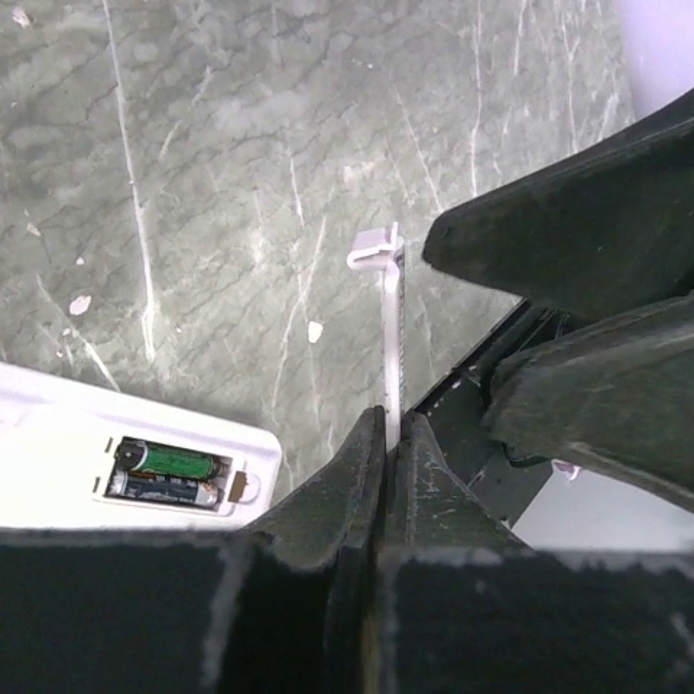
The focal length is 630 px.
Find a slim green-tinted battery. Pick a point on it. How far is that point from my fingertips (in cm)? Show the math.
Where the fingertips would meet: pixel (399, 424), depth ≈ 14.9 cm
Slim green-tinted battery: pixel (143, 456), depth ≈ 21.8 cm
Ahead = object depth − fingertip depth = 21.8 − 14.9 = 6.9 cm
Right of the fingertips ≈ -9.3 cm
Down from the fingertips ≈ 1.9 cm
Straight-line distance = √(ahead² + right² + down²) = √(6.9² + (-9.3)² + 1.9²) = 11.7 cm
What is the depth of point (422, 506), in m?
0.087
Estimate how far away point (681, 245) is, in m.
0.152
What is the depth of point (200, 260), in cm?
25.3
